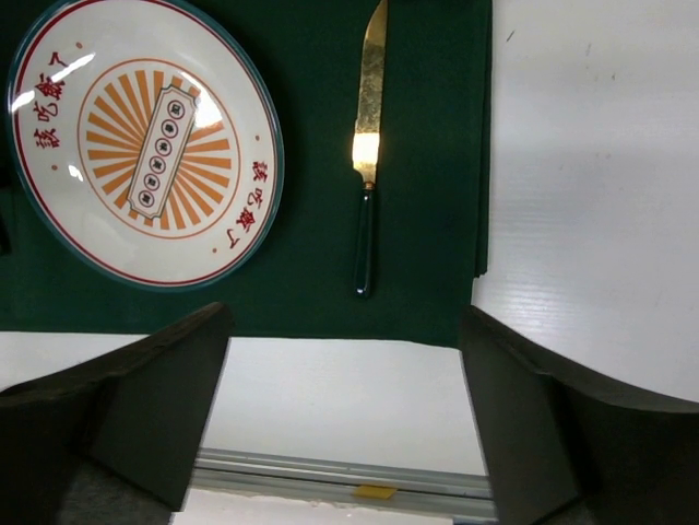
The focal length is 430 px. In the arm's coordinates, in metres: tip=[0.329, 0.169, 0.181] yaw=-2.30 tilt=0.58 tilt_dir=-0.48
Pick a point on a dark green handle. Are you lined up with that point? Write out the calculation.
Dark green handle: pixel (365, 243)
Going straight down, the gripper lands at: (390, 217)
Gap right in the picture ≈ -0.017 m
Gap up in the picture ≈ -0.018 m
Picture right, in the arm's axes = (cos(yaw), sin(yaw)) = (cos(-2.30), sin(-2.30)) = (-0.666, -0.746)
Picture up, in the arm's axes = (-sin(yaw), cos(yaw)) = (0.746, -0.666)
Move = gap right * picture right + gap up * picture up = -0.017 * (-0.666, -0.746) + (-0.018) * (0.746, -0.666) = (-0.002, 0.025) m
New position = tip + move = (0.329, 0.169) + (-0.002, 0.025) = (0.327, 0.194) m
Distance to move = sqrt((-0.002)^2 + 0.025^2) = 0.025 m
Lined up (within 0.02 m)? 0.025 >= 0.02, so no
